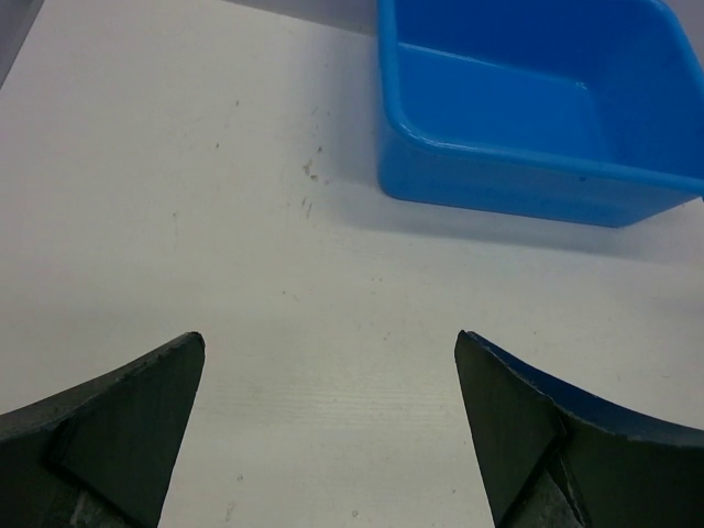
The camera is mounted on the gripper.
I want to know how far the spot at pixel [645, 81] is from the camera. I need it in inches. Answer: About 21.3 in
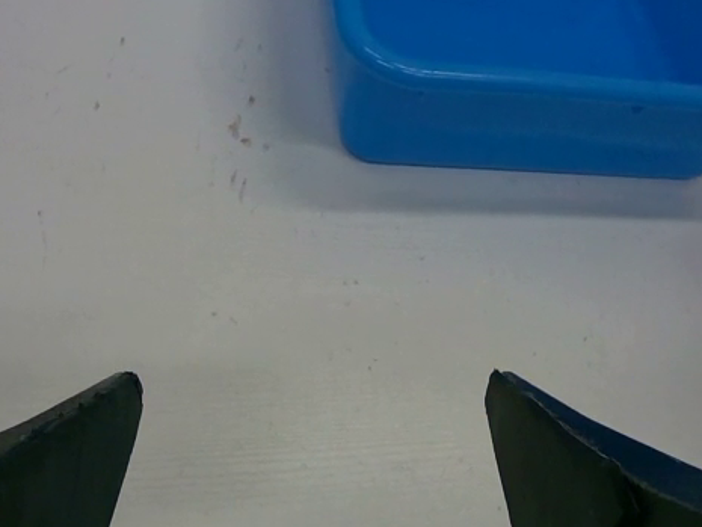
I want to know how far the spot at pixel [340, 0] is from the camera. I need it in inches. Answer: About 13.0 in
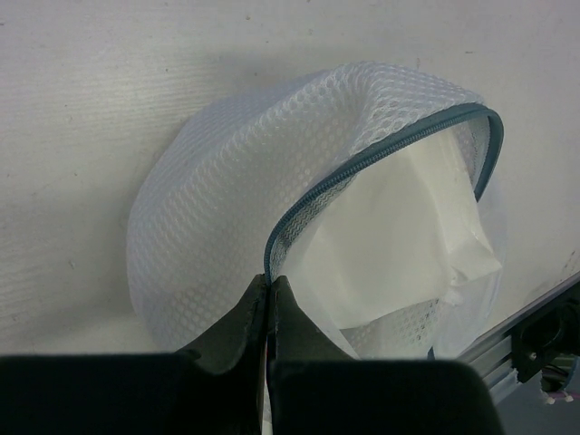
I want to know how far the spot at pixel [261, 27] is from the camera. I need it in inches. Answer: About 7.9 in
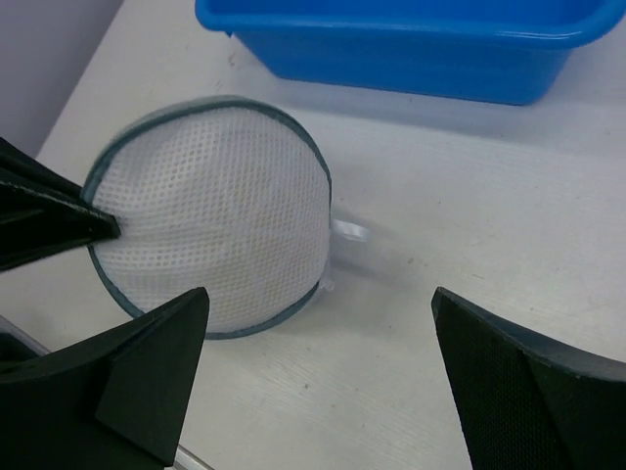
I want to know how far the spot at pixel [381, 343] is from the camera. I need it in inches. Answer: About 14.5 in
